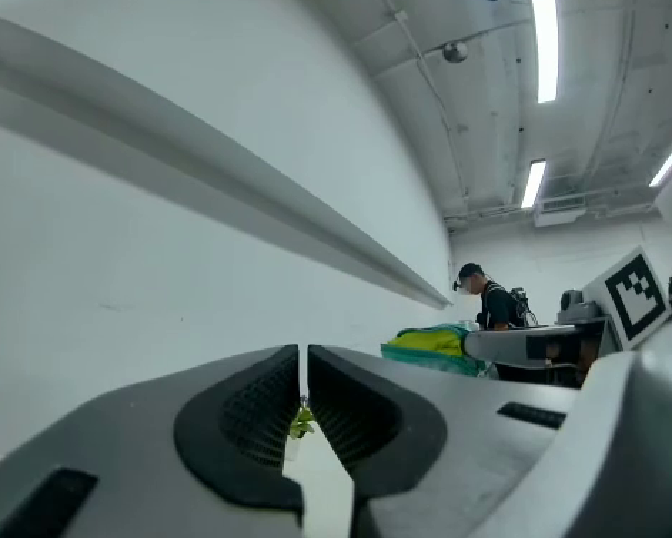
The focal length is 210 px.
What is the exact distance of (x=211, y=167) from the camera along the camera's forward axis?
51.9 centimetres

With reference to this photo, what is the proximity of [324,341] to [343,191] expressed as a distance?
25.11 inches

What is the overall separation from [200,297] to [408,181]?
187.4 centimetres

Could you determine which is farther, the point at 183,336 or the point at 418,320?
the point at 418,320

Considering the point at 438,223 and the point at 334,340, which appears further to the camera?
the point at 438,223

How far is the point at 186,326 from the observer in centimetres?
46.4

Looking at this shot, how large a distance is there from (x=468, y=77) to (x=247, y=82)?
92.59 inches

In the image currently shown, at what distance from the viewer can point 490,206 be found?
11.903ft

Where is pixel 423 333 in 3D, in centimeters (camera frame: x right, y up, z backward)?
(9.6, -7.2, -23.5)

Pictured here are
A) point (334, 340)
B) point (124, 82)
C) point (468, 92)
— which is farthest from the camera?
point (468, 92)

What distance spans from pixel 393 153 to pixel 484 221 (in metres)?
3.575

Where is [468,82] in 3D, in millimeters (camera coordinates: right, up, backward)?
(1427, 1800, -1574)

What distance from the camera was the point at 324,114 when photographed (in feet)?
2.520

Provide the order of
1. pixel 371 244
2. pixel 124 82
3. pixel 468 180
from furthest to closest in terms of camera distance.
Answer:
pixel 468 180, pixel 371 244, pixel 124 82

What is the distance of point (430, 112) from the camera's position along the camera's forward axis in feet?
6.000

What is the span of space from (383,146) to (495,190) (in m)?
3.061

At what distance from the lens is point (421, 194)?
225.2 centimetres

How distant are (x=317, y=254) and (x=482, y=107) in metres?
2.621

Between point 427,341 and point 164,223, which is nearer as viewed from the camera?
point 427,341

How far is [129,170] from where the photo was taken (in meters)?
0.336

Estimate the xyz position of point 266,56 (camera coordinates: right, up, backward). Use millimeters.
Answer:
(-213, 722, -502)

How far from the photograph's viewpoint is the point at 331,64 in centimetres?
88.9

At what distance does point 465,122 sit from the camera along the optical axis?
6.754 feet
